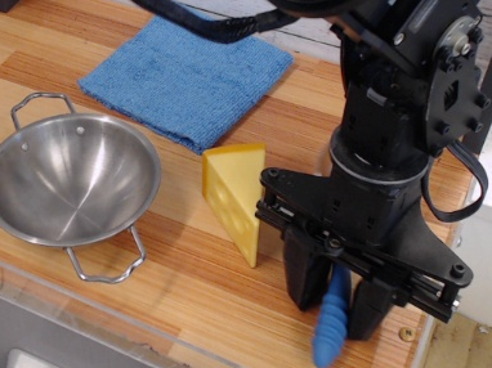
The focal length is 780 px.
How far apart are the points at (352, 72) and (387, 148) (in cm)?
3.4
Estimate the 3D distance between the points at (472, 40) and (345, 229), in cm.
10.8
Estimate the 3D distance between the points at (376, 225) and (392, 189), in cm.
2.2
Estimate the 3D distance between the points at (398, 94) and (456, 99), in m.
0.02
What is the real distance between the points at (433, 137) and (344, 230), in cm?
6.9
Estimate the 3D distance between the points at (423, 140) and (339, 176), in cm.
4.4
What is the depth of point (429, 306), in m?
0.35
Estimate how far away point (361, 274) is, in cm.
36.5
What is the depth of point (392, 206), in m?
0.33
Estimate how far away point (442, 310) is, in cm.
34.2
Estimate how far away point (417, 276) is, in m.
0.35
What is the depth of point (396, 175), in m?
0.31
